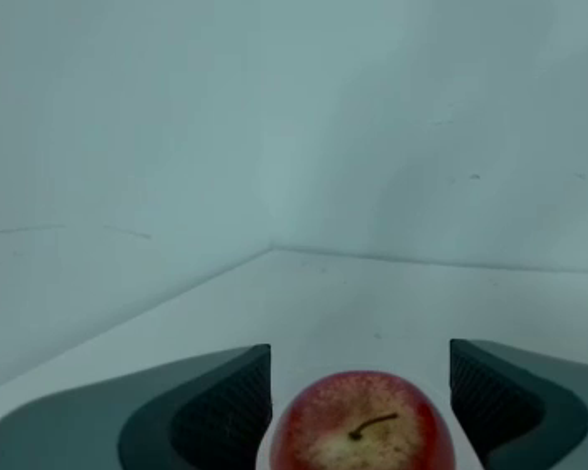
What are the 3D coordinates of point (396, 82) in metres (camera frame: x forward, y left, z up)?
(0.350, -0.155, 0.257)

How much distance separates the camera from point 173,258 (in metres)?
0.432

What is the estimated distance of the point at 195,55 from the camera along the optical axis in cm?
37.5

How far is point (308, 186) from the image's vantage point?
0.496 metres

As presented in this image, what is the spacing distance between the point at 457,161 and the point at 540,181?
0.481 ft

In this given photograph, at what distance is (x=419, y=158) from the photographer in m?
0.368

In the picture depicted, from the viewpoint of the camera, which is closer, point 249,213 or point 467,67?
point 467,67

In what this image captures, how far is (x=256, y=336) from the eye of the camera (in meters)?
0.321

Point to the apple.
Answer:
[366, 459]

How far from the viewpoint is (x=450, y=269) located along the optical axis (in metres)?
0.382

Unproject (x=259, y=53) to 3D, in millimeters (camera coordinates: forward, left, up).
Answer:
(466, 90, 368)

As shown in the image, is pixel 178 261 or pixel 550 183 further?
pixel 178 261

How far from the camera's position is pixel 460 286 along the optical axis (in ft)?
1.077

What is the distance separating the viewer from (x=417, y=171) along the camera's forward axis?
1.232ft

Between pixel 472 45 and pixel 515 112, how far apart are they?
130 mm

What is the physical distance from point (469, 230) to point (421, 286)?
0.134m

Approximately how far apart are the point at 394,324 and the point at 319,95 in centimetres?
40.6
